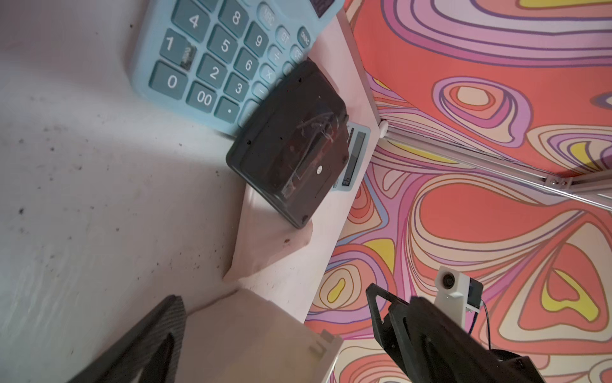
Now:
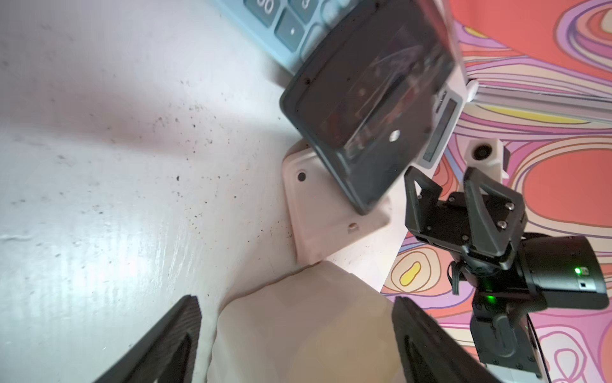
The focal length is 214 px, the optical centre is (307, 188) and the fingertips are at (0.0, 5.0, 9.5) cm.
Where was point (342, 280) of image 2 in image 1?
[259, 308]
